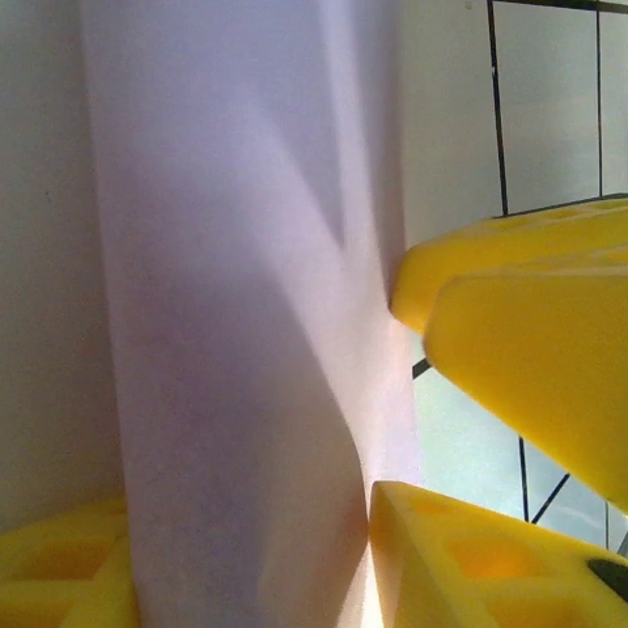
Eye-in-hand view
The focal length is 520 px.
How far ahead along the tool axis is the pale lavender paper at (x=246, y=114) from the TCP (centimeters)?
2.2
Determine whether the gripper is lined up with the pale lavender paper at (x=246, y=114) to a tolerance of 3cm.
no
